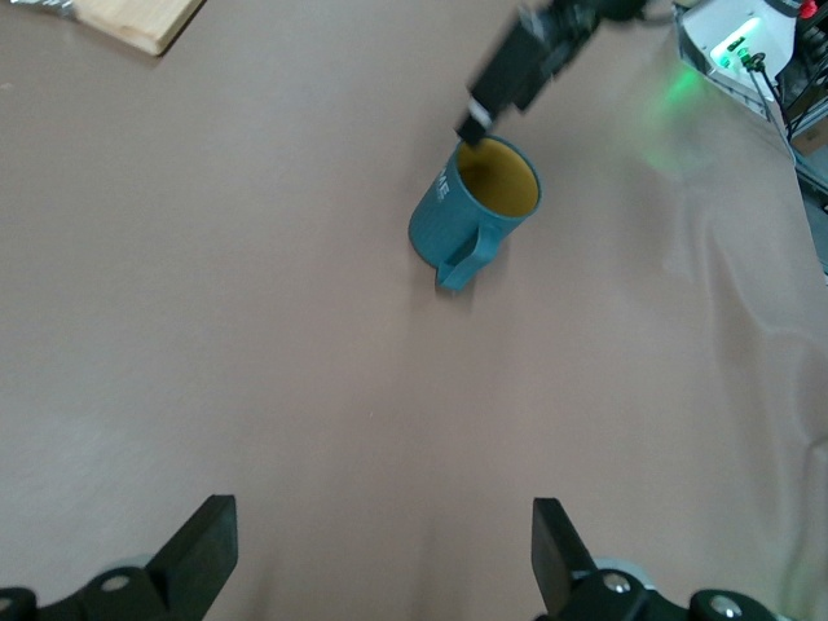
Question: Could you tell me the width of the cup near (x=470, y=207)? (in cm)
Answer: Around 7.0 cm

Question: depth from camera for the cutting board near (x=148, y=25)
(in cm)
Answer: Around 40.8 cm

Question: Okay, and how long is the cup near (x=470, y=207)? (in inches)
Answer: Around 4.7 in

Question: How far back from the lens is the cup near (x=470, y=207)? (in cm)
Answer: Around 37.0 cm

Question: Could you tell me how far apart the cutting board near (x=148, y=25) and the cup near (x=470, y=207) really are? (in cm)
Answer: Around 30.8 cm

